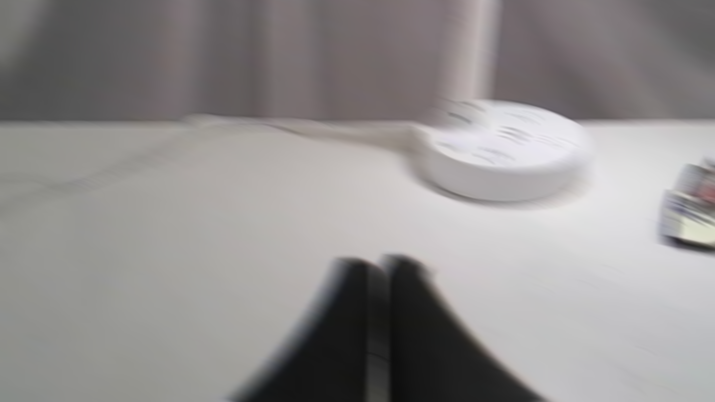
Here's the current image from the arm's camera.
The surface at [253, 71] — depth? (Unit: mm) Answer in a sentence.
In this image, the depth of the surface at [253, 71] is roughly 1428mm.
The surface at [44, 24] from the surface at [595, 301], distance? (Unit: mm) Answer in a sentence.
The segment joining the surface at [44, 24] and the surface at [595, 301] has a length of 1362mm.
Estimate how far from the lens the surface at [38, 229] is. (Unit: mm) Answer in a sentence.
In this image, the depth of the surface at [38, 229] is roughly 538mm.
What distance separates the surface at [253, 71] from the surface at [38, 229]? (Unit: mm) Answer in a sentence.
Measured in 3D, the distance from the surface at [253, 71] to the surface at [38, 229] is 937mm.
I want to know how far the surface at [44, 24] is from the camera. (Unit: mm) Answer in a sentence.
In this image, the depth of the surface at [44, 24] is roughly 1452mm.
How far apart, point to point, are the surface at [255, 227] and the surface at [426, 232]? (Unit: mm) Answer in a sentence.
Measured in 3D, the distance from the surface at [255, 227] to the surface at [426, 232] is 131mm.
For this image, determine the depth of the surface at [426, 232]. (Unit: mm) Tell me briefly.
The camera is separated from the surface at [426, 232] by 525mm.
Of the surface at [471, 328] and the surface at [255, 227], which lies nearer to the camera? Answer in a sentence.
When the surface at [471, 328] and the surface at [255, 227] are compared by distance to the camera, the closer is the surface at [471, 328].
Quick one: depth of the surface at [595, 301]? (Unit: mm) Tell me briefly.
The depth of the surface at [595, 301] is 451mm.
